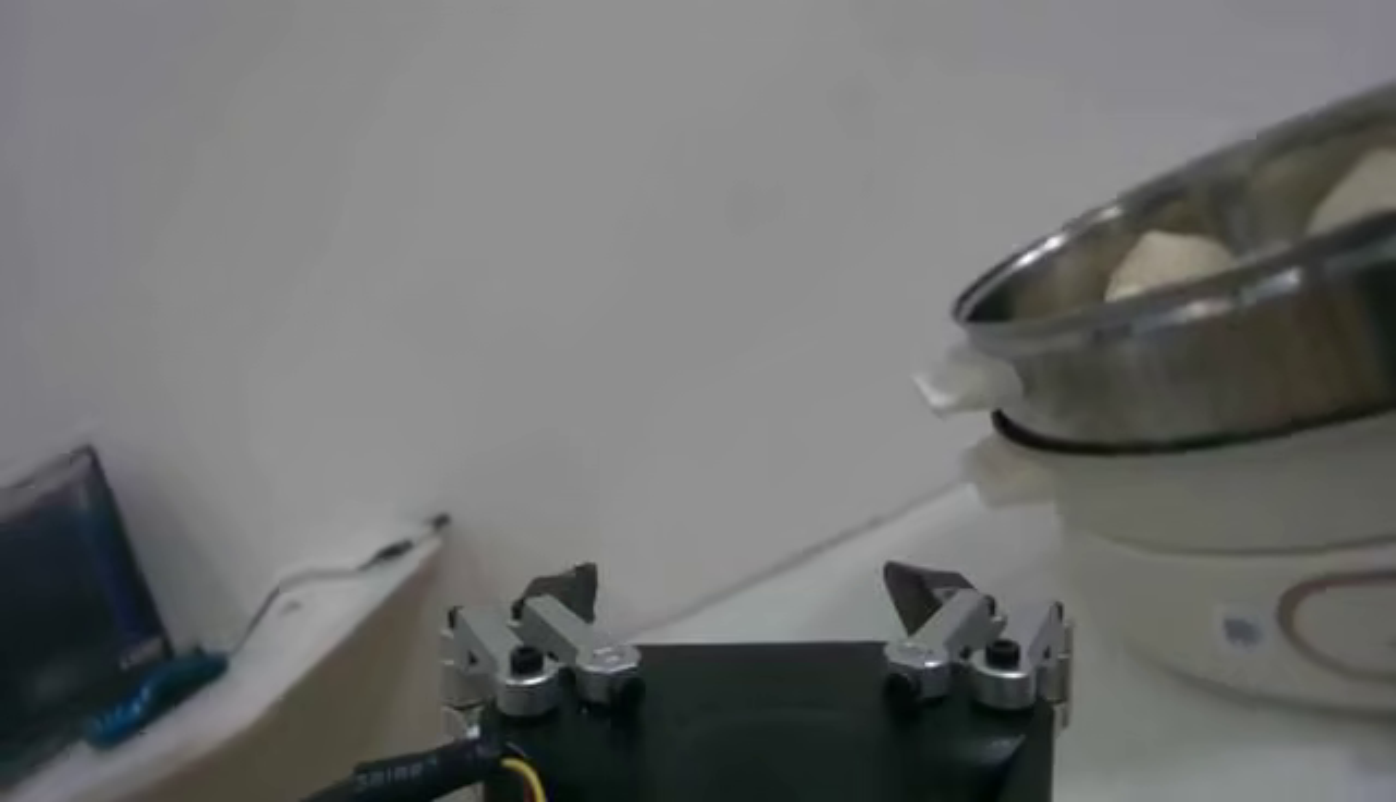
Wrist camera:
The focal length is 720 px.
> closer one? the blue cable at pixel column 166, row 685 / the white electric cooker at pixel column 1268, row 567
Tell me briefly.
The white electric cooker is nearer the lens.
